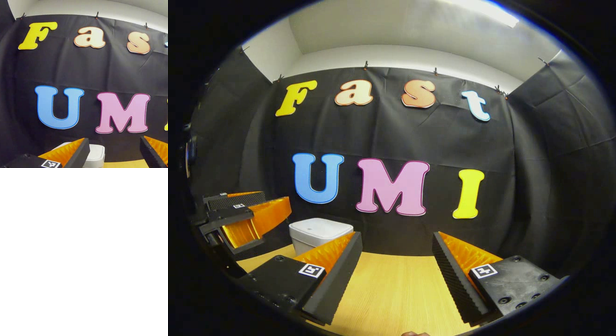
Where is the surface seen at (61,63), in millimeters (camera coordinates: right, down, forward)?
(-161, -157, 767)

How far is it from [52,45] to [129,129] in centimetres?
88.2

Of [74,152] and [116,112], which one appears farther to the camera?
[116,112]

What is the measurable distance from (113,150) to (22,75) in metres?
0.882

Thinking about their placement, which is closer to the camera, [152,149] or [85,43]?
[152,149]

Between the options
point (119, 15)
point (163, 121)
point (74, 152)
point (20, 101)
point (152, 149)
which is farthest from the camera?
point (119, 15)

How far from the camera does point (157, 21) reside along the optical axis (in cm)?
154.7

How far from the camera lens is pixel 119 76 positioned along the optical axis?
0.719m

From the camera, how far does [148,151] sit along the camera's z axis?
88 mm

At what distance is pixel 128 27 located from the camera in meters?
0.842

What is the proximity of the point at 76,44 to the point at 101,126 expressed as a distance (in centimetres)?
67.3

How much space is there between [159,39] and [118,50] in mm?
480

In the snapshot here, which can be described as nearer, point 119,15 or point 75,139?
point 75,139

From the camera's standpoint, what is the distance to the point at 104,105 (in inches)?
26.85

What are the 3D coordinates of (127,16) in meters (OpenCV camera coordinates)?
(0.677, -1.356, 1.541)

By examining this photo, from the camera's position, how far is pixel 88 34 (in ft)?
2.732

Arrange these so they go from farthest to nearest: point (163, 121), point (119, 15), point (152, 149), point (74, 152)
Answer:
point (119, 15) → point (163, 121) → point (74, 152) → point (152, 149)

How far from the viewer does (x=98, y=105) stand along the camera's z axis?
69.3cm

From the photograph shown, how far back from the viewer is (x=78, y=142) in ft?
0.443

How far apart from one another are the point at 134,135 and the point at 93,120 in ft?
0.978

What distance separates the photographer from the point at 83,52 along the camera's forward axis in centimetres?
78.7

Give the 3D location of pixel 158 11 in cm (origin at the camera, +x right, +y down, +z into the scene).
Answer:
(154.7, -195.4, 164.8)

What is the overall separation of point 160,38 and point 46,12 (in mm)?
1849
